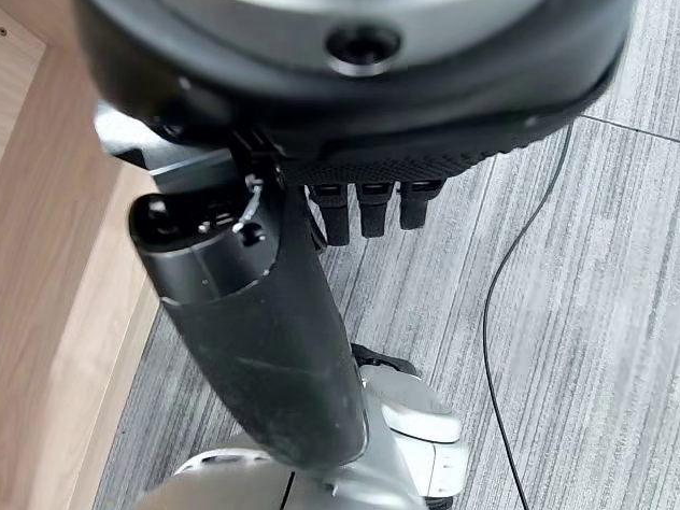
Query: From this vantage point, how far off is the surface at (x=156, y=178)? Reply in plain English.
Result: Looking through the camera, the surface at (x=156, y=178) is about 6.5 centimetres away.
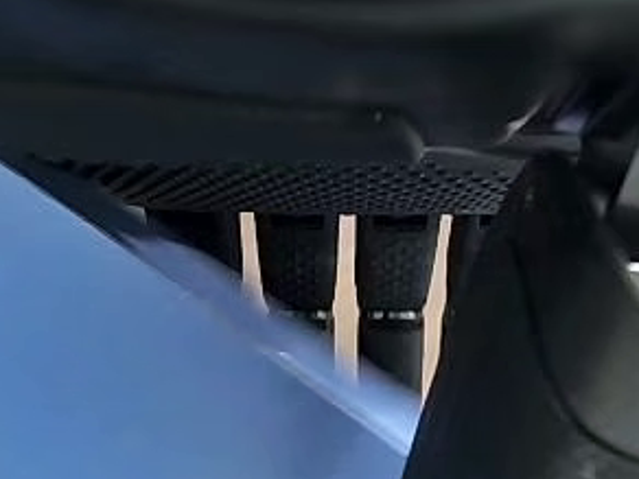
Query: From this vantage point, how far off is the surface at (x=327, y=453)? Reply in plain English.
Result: Looking through the camera, the surface at (x=327, y=453) is about 9.9 centimetres away.
